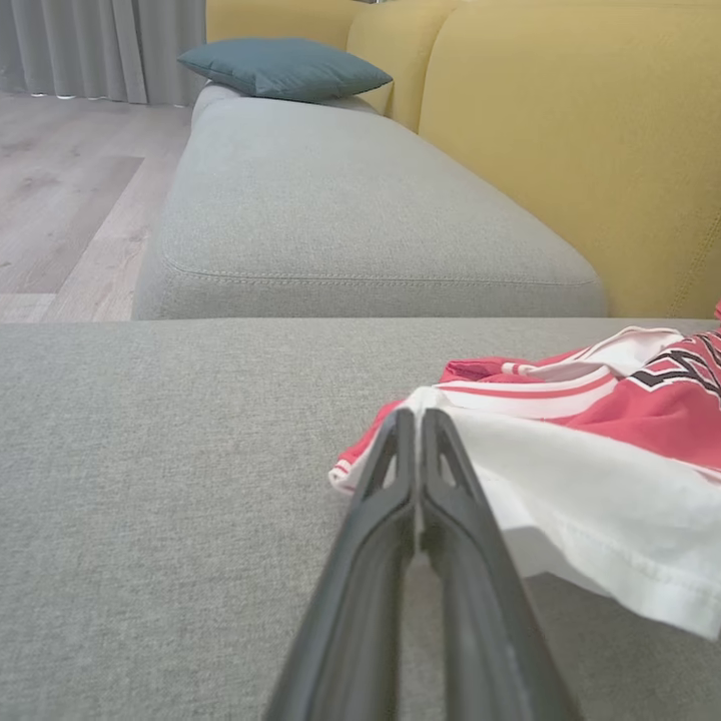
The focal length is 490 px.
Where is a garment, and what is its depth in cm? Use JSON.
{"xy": [662, 434], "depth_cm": 21.2}
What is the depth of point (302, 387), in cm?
26.5
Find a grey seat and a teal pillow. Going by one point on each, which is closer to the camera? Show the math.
Grey seat: at (57, 504), depth: about 18.3 cm
Teal pillow: at (288, 68), depth: about 134.0 cm
Comparison: 18.3 < 134.0
Closer: grey seat
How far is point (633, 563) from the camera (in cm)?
13.3
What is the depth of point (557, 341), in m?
0.362
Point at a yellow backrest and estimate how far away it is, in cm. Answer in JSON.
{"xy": [702, 128], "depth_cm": 53.7}
